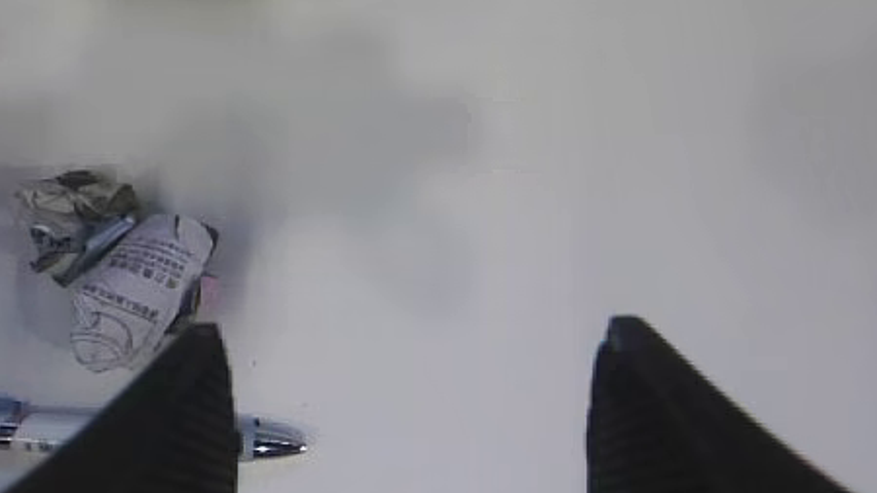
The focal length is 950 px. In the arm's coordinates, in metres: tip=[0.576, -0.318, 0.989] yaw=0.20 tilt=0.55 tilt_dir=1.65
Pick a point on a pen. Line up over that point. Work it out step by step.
Pen: at (24, 421)
Spot straight below the gripper: (354, 295)
Gap right in the image ≈ -0.101 m
Gap up in the image ≈ -0.038 m
Image right, in the arm's axes = (cos(yaw), sin(yaw)) = (cos(0.20), sin(0.20)) = (0.980, 0.199)
Image up, in the arm's axes = (-sin(yaw), cos(yaw)) = (-0.199, 0.980)
Move = gap right × image right + gap up × image up = -0.101 × (0.980, 0.199) + (-0.038) × (-0.199, 0.980) = (-0.091, -0.057) m
Goal = tip + move = (0.576, -0.318) + (-0.091, -0.057) = (0.485, -0.375) m
Distance to move = √((-0.091)² + (-0.057)²) = 0.107 m
Already lined up (within 0.02 m)? 0.107 ≥ 0.02, so no
